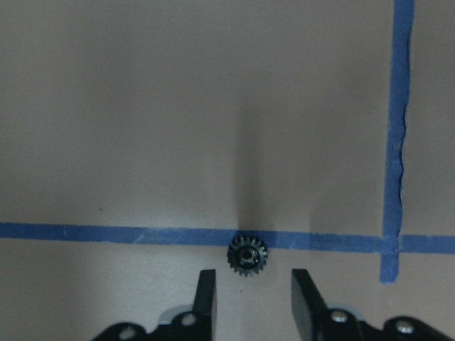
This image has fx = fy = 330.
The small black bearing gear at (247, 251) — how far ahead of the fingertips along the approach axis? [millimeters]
The small black bearing gear at (247, 251): 25 millimeters.

